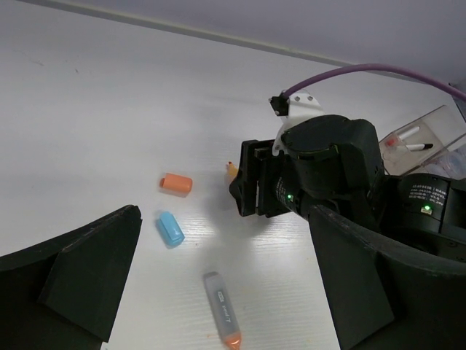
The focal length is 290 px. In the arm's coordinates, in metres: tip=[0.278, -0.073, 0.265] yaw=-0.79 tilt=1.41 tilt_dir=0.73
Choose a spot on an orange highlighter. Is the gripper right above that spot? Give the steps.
Orange highlighter: pixel (220, 304)
Where the gripper would land: (171, 286)
Offset right in the image ~ 0.063 m
Offset up in the image ~ -0.020 m
Image right, in the arm's axes = (cos(yaw), sin(yaw)) = (cos(-0.79), sin(-0.79)) = (0.704, -0.710)
Image up, in the arm's axes = (-sin(yaw), cos(yaw)) = (0.710, 0.704)
Move = offset right * image right + offset up * image up = 0.063 * (0.704, -0.710) + (-0.020) * (0.710, 0.704) = (0.030, -0.059) m
New position = tip + move = (0.278, -0.073) + (0.030, -0.059) = (0.308, -0.132) m
Distance to move = sqrt(0.030**2 + (-0.059)**2) = 0.066 m
Lined up (within 0.02 m)? 0.066 >= 0.02, so no
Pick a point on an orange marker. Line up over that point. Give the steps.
Orange marker: pixel (175, 182)
Where the gripper would land: (171, 286)
Offset right in the image ~ -0.011 m
Offset up in the image ~ 0.136 m
Image right, in the arm's axes = (cos(yaw), sin(yaw)) = (cos(-0.79), sin(-0.79)) = (0.704, -0.710)
Image up, in the arm's axes = (-sin(yaw), cos(yaw)) = (0.710, 0.704)
Move = offset right * image right + offset up * image up = -0.011 * (0.704, -0.710) + 0.136 * (0.710, 0.704) = (0.089, 0.104) m
New position = tip + move = (0.278, -0.073) + (0.089, 0.104) = (0.367, 0.031) m
Distance to move = sqrt(0.089**2 + 0.104**2) = 0.137 m
Already lined up (within 0.02 m)? 0.137 >= 0.02, so no
